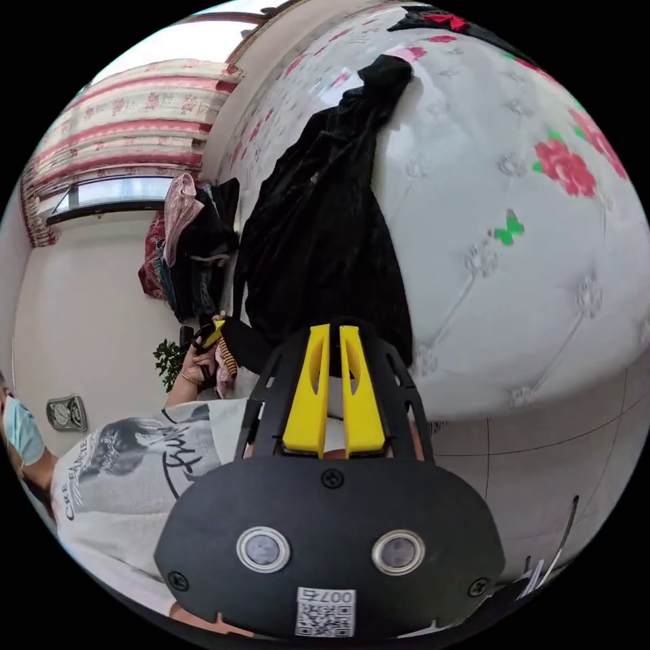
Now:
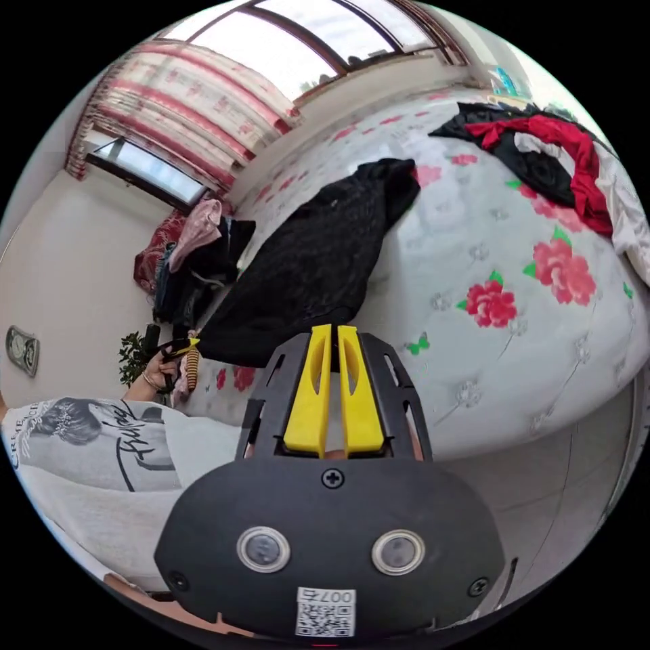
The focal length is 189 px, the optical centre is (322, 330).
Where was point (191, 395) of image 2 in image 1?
[236, 381]
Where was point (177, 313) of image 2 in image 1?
[195, 304]
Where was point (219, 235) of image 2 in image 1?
[201, 206]
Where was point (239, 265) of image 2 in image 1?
[236, 228]
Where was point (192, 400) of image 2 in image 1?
[238, 385]
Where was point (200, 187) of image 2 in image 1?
[171, 180]
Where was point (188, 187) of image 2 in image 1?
[159, 186]
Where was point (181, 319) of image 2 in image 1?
[202, 309]
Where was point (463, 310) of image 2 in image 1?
[544, 175]
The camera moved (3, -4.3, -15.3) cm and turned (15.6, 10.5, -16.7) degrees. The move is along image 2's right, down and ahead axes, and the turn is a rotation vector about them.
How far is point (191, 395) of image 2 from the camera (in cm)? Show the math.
In image 1: (236, 381)
Lens distortion: too large to triangulate
Depth by eye ≈ 104.4 cm
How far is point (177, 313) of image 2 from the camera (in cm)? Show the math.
In image 1: (195, 304)
Lens distortion: too large to triangulate
Depth by eye ≈ 128.4 cm
